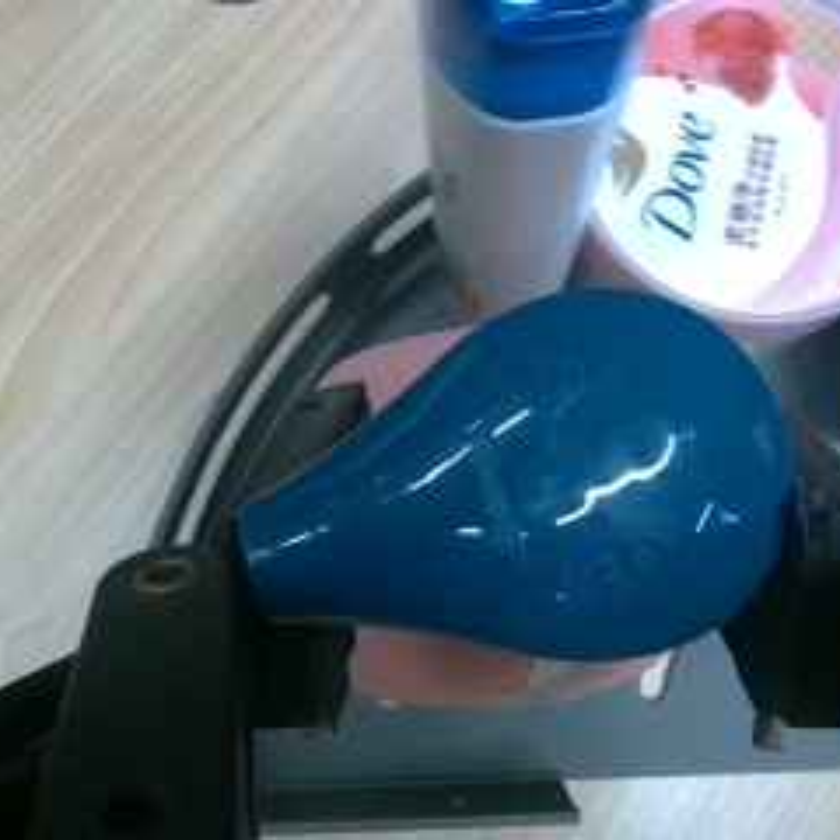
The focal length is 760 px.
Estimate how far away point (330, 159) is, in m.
0.273
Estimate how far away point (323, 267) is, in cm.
22.5
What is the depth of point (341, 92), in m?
0.278
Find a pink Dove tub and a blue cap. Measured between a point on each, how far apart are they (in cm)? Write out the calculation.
Pink Dove tub: pixel (764, 201), depth ≈ 19.0 cm
Blue cap: pixel (526, 54), depth ≈ 10.1 cm
Gap across the image ≈ 6.8 cm
Depth gap = 19.0 - 10.1 = 8.9 cm
Distance = √(gap across the image² + depth gap²) = √(6.8² + 8.9²) = 11.2 cm
